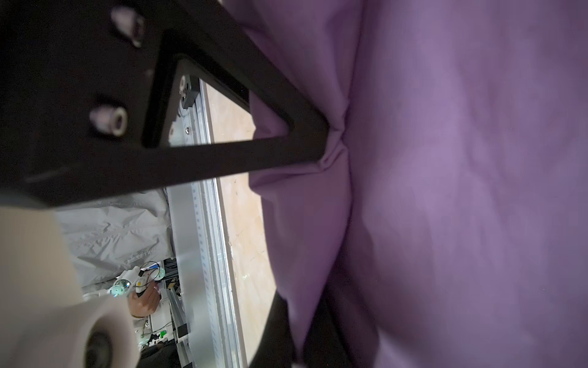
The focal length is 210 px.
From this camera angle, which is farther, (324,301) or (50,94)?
(324,301)

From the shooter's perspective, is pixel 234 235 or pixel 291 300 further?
pixel 234 235

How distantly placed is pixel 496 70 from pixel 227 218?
222mm

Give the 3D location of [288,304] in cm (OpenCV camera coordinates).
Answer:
(-0.2, 3.8, 6.8)

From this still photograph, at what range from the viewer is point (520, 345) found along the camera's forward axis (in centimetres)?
4.9

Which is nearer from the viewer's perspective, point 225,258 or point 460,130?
point 460,130

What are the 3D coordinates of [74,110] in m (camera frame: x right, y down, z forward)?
(-0.046, -0.014, 0.043)

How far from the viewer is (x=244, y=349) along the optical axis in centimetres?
22.1

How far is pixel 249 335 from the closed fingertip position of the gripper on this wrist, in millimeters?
152

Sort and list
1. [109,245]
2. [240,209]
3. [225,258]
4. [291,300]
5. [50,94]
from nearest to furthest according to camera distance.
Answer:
1. [50,94]
2. [291,300]
3. [240,209]
4. [225,258]
5. [109,245]

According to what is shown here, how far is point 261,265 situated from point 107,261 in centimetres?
99.0

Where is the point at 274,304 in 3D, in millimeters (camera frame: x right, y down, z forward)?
(-8, 43, 78)

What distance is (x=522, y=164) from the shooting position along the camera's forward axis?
0.140 feet

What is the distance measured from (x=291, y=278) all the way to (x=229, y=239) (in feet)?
0.567

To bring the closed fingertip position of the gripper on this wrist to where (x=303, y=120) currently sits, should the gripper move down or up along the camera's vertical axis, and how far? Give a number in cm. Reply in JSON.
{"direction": "up", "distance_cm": 7.0}

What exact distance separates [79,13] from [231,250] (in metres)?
0.209

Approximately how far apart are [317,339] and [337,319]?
15mm

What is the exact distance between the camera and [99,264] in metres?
0.798

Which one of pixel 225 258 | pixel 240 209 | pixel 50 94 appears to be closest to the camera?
pixel 50 94

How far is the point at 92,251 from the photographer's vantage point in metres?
0.784

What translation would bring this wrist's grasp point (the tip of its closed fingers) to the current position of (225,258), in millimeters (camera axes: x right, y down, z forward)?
(-81, 32, 145)

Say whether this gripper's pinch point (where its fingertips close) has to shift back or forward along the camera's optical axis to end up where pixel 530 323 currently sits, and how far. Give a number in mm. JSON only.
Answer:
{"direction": "back", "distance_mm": 49}

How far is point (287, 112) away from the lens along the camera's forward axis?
6.8cm

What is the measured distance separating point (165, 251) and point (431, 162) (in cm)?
113.6

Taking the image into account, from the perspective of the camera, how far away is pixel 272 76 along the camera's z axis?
6.3cm

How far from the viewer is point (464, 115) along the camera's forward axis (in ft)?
0.154

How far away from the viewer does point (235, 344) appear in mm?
243
